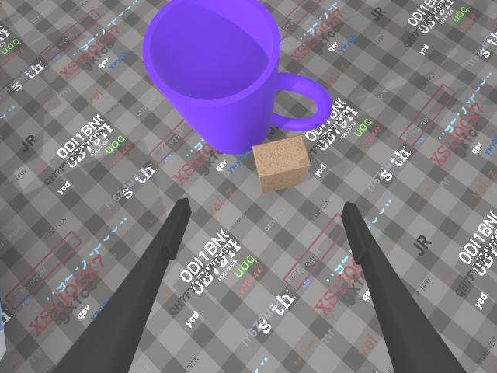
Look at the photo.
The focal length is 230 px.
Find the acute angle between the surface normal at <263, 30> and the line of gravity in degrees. 89
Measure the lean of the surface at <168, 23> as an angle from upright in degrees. 1
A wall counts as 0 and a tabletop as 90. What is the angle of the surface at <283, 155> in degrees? 90
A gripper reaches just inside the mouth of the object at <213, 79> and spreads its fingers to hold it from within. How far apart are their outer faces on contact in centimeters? 6.8
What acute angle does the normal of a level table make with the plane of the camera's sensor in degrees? 78
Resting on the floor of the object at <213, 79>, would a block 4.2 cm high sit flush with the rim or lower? Yes
